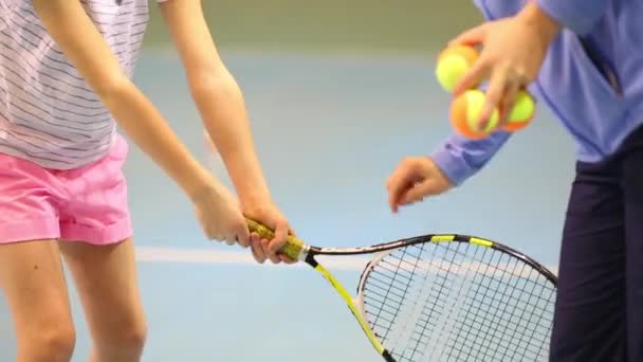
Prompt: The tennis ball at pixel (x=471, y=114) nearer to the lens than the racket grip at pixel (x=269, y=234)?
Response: Yes

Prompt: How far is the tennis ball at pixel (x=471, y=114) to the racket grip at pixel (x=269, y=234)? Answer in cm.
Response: 76.3 centimeters

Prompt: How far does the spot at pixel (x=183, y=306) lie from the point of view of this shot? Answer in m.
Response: 3.537 meters

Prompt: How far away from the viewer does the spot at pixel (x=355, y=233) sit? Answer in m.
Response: 3.910 meters

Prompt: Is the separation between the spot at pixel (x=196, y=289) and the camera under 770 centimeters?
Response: Yes

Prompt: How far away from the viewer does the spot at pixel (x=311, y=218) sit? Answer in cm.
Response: 399.0 centimeters

